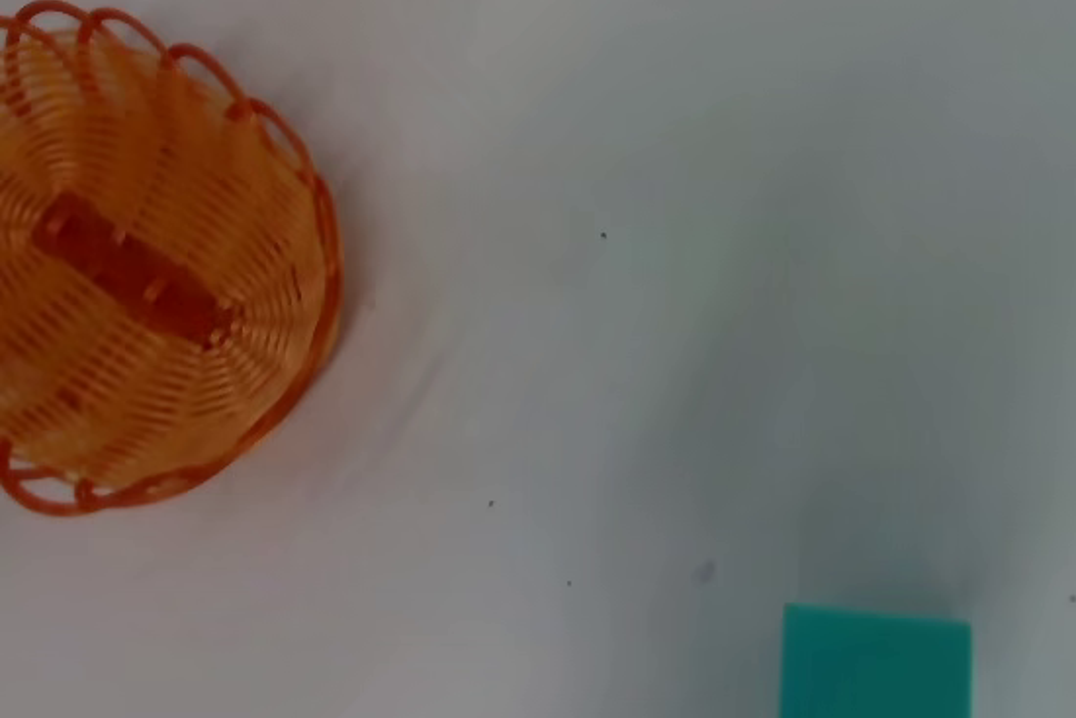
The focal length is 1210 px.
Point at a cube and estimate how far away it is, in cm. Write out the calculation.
Location: (877, 677)
Opposite edges: (779, 673), (971, 673)
Size in pixels = 971 - 779 = 192 px
Actual size ≈ 4.3 cm
Distance = focal length × actual size / size in pixels = 1210 × 4.3 / 192 = 27.1 cm
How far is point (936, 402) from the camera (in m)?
0.328
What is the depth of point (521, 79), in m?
0.356
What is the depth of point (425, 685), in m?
0.336
